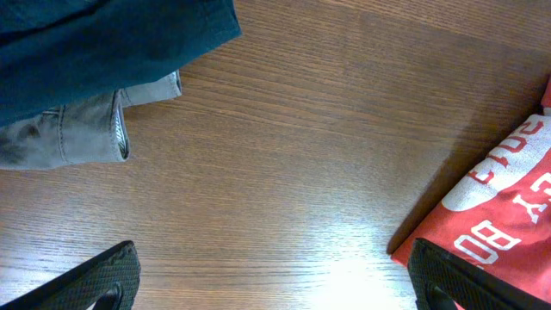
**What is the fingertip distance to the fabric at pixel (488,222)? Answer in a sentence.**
From the fingertips, the distance to the fabric at pixel (488,222) comes to 27.3 centimetres.

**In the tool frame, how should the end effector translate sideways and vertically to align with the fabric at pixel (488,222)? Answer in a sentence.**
To line the gripper up with the fabric at pixel (488,222) in its own frame, it should move 20.8 centimetres right and 10.5 centimetres down.

